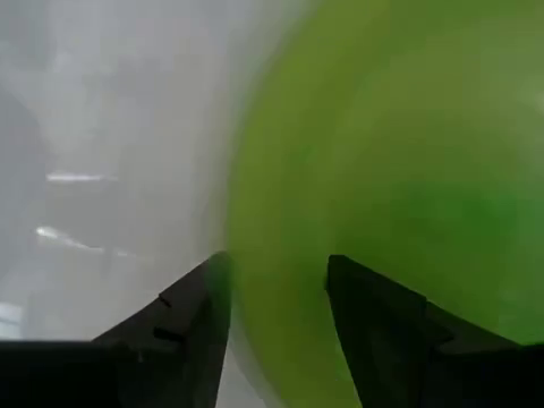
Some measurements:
depth check: pixel (487,122) beyond pixel (77,178)? Yes or no?
no
Could you tell me how far apart pixel (302,321) and pixel (487,122) really are? Tell me briefly.
I get 93 mm.
Compared with pixel (451,270), is pixel (359,313) closer to the camera? Yes or no?
yes
How far is pixel (291,150) from where the picture was taken? Tell me briefly.
Somewhere near 139 mm.
Can you tell how far pixel (113,93) is from the camera? Tell me briefly.
That's 170 mm.
What's the spatial distance between pixel (451,270) and pixel (77,178)? Tell me briefly.
It comes to 156 mm.
In this picture, how far from the camera is pixel (302,321)? Tell me briefly.
128 mm from the camera.
What's the as-the-crow-flies distance from pixel (113,93) to pixel (291,150)? Tell me briefly.
94 mm or so.
